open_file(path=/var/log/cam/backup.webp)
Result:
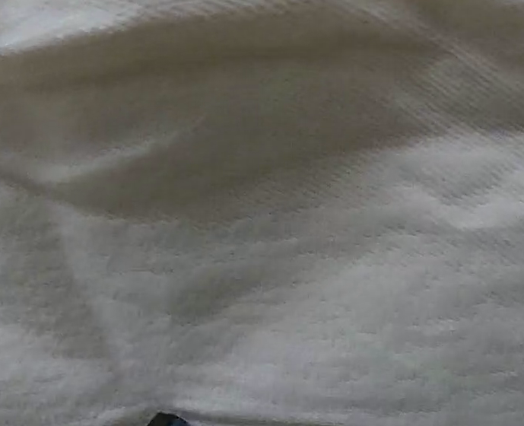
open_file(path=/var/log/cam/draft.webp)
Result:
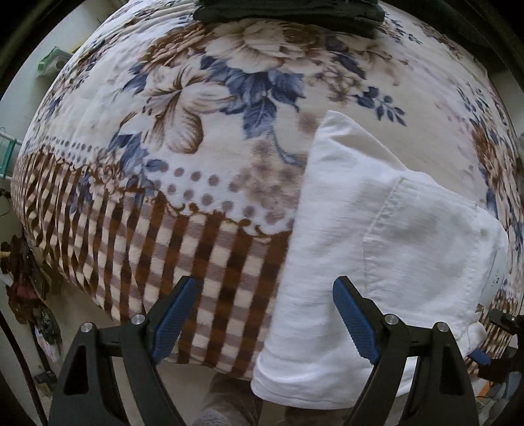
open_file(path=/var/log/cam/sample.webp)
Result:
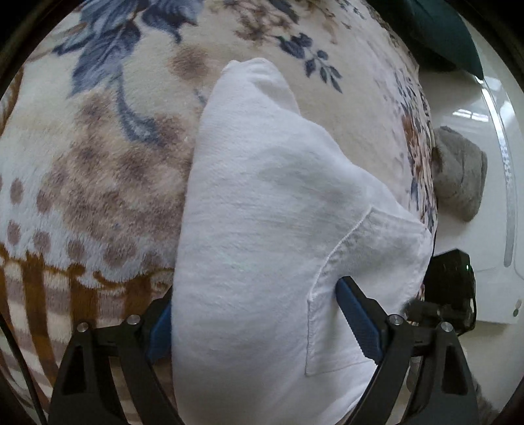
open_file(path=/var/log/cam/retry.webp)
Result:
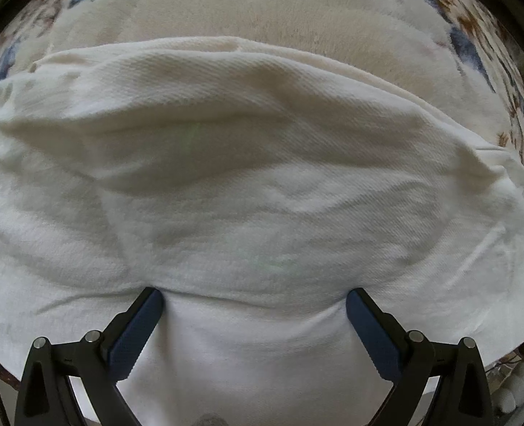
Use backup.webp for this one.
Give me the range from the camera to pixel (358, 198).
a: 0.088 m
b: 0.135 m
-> a: 0.088 m
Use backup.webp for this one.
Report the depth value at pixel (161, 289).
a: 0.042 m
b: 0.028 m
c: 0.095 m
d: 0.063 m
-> c: 0.095 m
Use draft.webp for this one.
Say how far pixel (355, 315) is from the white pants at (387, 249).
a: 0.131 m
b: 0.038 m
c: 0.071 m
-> c: 0.071 m
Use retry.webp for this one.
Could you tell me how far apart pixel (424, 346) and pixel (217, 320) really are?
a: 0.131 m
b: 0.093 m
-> b: 0.093 m
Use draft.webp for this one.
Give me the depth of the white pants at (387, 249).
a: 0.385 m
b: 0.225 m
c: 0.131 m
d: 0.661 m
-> c: 0.131 m
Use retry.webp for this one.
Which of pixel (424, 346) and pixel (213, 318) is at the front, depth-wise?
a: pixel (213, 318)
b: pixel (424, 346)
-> b: pixel (424, 346)
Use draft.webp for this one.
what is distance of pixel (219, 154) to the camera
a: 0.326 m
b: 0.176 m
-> b: 0.176 m
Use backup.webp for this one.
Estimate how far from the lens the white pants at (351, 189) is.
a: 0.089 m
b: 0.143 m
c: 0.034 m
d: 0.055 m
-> a: 0.089 m
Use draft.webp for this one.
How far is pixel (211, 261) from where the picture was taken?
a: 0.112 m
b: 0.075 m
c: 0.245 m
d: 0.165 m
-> d: 0.165 m
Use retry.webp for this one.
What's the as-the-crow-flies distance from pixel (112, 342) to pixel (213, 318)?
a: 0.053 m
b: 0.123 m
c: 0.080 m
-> a: 0.053 m
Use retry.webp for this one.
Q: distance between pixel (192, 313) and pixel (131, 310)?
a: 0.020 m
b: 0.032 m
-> b: 0.032 m
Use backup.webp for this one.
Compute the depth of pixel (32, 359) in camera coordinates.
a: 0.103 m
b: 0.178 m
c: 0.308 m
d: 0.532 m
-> a: 0.103 m
